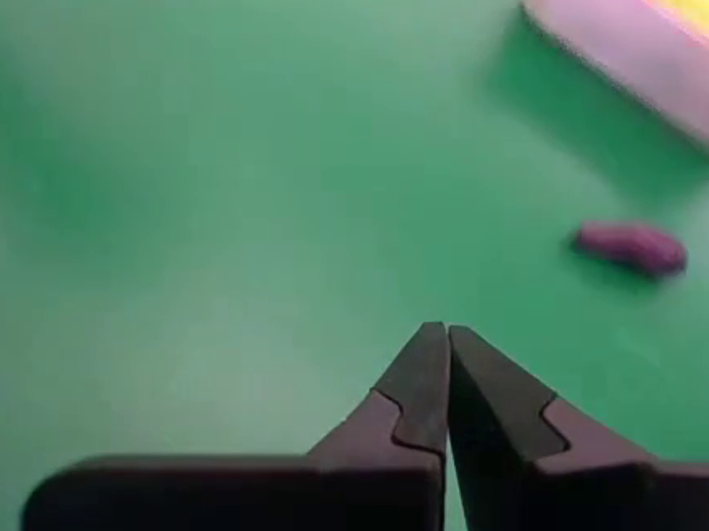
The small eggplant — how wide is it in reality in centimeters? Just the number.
2.3

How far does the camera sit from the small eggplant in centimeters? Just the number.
26.6

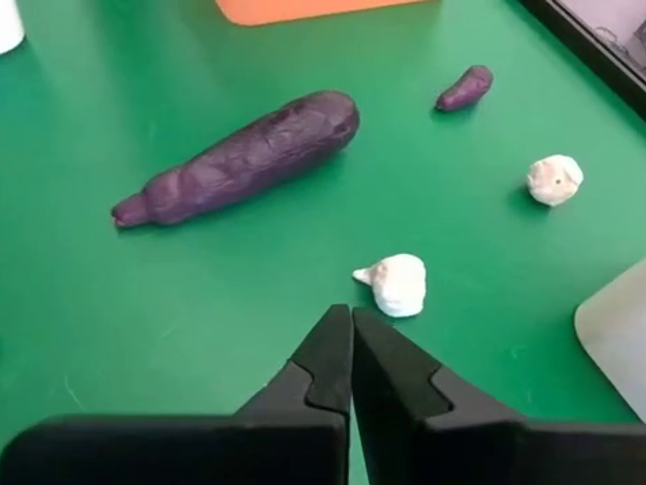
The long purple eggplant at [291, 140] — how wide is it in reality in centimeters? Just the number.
3.5

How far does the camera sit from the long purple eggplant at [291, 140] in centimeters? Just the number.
25.7

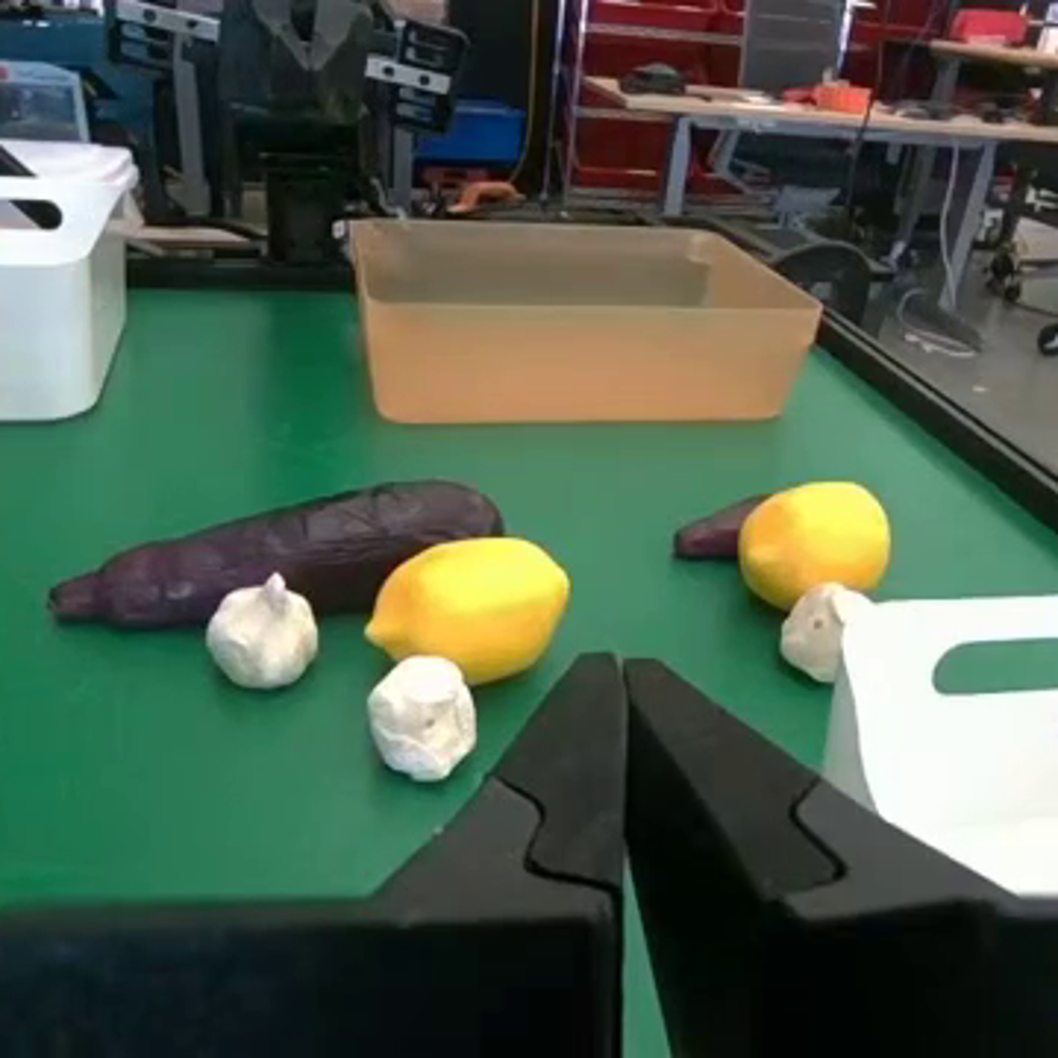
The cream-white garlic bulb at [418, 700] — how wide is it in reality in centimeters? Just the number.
3.2

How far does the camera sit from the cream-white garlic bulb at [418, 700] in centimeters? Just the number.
27.7

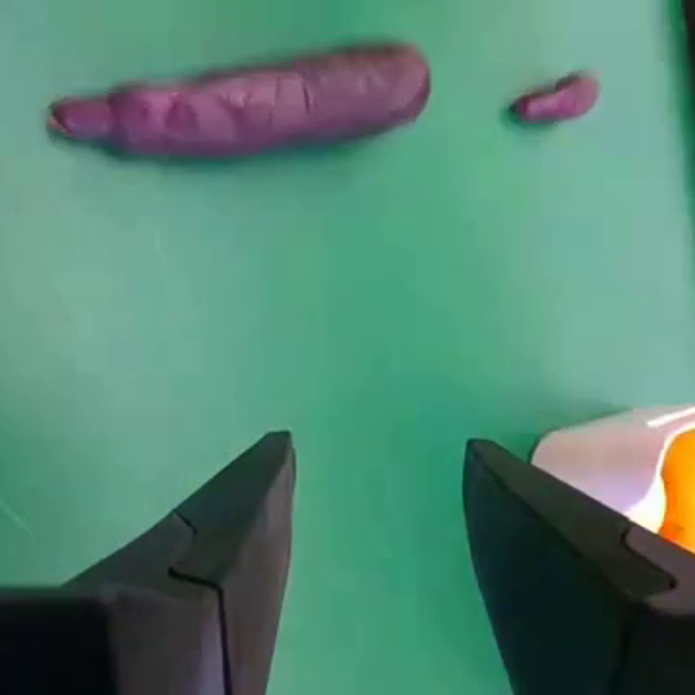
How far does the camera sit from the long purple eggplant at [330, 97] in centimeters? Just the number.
25.2

